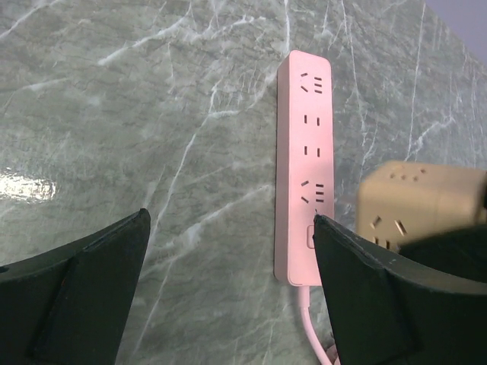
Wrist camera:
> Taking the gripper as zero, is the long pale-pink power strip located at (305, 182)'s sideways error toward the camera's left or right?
right
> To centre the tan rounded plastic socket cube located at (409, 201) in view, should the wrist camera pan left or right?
right
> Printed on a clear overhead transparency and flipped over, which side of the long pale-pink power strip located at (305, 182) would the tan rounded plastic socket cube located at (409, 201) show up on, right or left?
left
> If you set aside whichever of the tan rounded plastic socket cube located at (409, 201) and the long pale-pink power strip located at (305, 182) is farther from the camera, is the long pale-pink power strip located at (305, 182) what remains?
no
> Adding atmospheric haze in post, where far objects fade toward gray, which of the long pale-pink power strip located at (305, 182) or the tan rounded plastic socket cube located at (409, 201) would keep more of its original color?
the tan rounded plastic socket cube
